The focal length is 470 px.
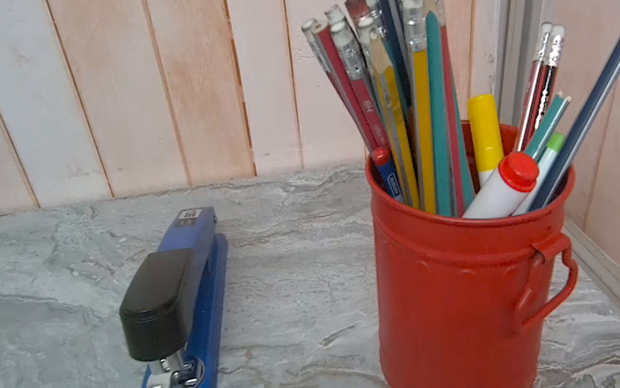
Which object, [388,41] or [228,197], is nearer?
[388,41]

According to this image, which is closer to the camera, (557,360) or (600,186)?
(557,360)

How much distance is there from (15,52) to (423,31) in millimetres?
399

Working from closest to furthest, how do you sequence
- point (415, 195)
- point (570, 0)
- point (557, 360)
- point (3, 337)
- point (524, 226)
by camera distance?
point (524, 226)
point (415, 195)
point (557, 360)
point (3, 337)
point (570, 0)

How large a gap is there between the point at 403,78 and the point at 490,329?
4.16 inches

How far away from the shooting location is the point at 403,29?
0.17 m

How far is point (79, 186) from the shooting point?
0.51 metres

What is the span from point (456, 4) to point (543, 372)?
0.34 m

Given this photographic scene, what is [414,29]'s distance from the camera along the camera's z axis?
16.3 centimetres

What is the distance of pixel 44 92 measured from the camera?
0.47m

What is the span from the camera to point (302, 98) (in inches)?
19.15

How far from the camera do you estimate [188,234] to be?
0.34 meters

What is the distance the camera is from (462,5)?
0.46m

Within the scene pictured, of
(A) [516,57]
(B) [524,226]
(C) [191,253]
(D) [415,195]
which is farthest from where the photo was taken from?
(A) [516,57]

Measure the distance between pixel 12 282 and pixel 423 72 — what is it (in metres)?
0.35

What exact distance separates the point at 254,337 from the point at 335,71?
184 mm

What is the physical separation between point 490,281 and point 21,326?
1.020ft

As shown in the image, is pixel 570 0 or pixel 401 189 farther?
pixel 570 0

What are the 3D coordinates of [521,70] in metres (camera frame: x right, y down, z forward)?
(0.218, -0.121, 0.458)

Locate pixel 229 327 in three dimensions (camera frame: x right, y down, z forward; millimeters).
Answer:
(-48, 80, 319)

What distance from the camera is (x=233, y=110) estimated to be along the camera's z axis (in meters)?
0.49

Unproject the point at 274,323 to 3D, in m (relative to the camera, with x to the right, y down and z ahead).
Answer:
(-0.020, 0.078, 0.316)

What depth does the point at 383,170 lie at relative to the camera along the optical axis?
0.20 meters
